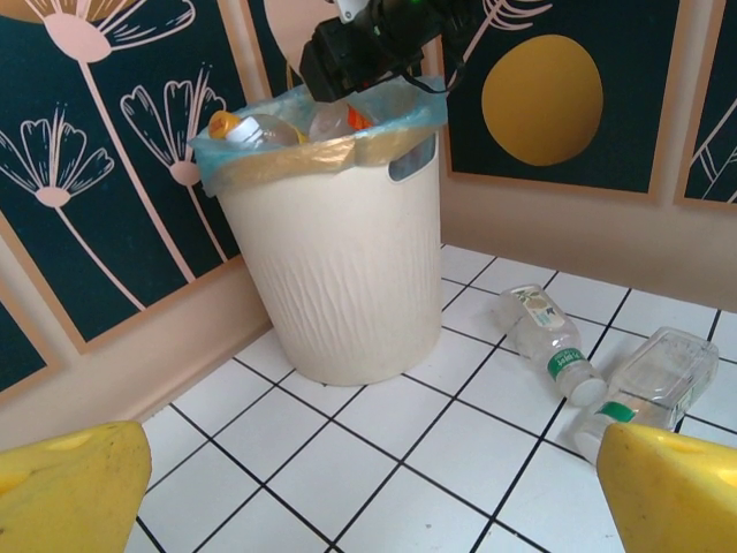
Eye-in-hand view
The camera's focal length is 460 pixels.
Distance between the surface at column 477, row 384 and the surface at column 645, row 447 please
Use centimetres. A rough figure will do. 46
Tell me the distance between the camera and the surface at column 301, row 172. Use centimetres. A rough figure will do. 39
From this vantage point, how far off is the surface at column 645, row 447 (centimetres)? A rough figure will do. 8
